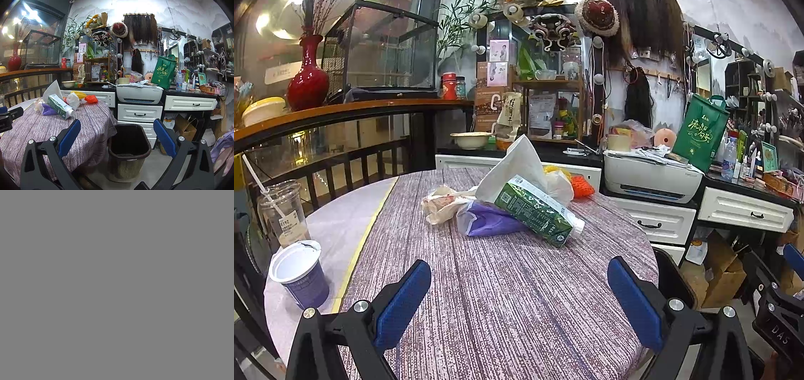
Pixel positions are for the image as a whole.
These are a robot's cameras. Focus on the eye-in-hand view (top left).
- Let me check the distance from the carton @ x=60, y=106 to the dark trash bin @ x=128, y=147. No need to be exact. Don't use digits.
- Twenty-three inches.
- What is the longest dimension of the printer @ x=139, y=93? No need to be exact. Don't use digits.
- Sixteen inches.
- camera to the green bag @ x=163, y=73 distance pls
No need to be exact. Don't use digits.
- Thirty inches.
- Next: the carton @ x=60, y=106 or the printer @ x=139, y=93, which is closer to the camera?
- The carton.
